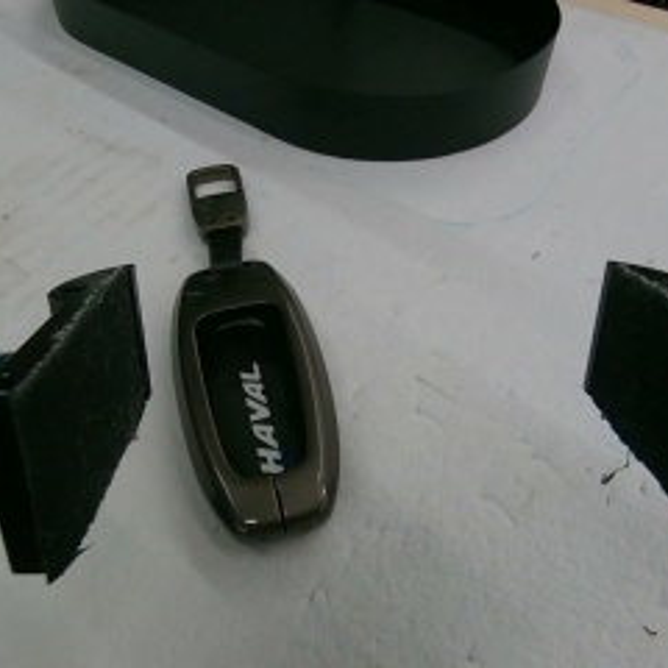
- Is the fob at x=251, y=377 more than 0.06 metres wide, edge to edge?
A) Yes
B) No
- B
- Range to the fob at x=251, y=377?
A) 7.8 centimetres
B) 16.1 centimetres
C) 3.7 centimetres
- B
